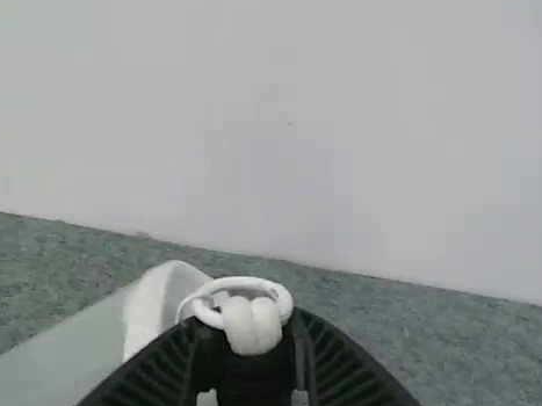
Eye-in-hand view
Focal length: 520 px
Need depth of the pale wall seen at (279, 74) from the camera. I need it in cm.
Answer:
around 38.4 centimetres
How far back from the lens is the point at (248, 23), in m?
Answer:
around 0.368 metres
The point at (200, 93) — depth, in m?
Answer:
around 0.391 metres
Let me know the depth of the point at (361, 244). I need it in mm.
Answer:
around 445 millimetres
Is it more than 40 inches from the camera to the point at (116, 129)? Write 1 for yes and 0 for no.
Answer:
0
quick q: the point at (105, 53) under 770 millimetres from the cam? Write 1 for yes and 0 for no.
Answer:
1
